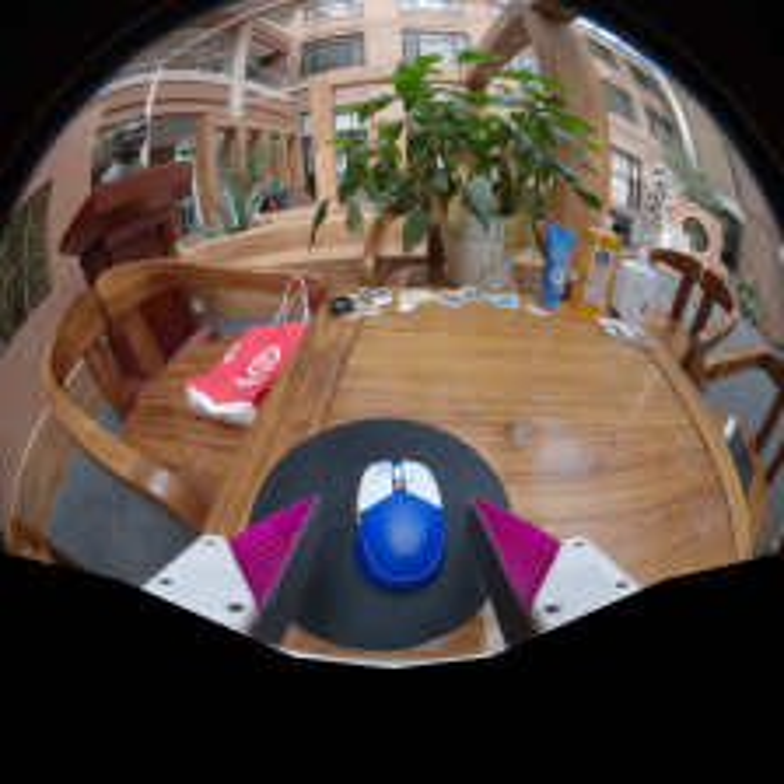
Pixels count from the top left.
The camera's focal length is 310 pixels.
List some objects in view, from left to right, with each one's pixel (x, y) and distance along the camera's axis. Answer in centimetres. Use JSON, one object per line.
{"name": "red and white bag", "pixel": [232, 393], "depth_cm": 52.7}
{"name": "black round mouse pad", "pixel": [337, 603], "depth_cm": 17.3}
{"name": "black key fob", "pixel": [341, 306], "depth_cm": 48.1}
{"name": "wooden chair", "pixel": [372, 264], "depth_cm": 79.7}
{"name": "blue and white computer mouse", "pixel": [400, 516], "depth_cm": 19.0}
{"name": "white plant pot", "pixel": [477, 257], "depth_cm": 86.2}
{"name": "blue tube", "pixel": [558, 239], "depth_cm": 42.6}
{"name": "orange bottle", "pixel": [600, 250], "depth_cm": 40.7}
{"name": "white bottle", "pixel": [635, 285], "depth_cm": 42.8}

